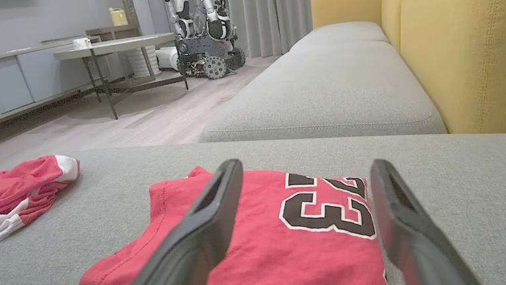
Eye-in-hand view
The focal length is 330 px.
depth at the jersey at (302, 248) ... 9.3 inches
nearer the camera, pixel (79, 216) or pixel (168, 28) ... Pixel (79, 216)
pixel (318, 192) distance from viewpoint ... 11.0 inches
pixel (217, 26) distance from viewpoint ... 119.8 inches
depth gap pixel (223, 72) vs pixel (264, 160) ... 101.8 inches
pixel (485, 22) z-depth ... 19.3 inches
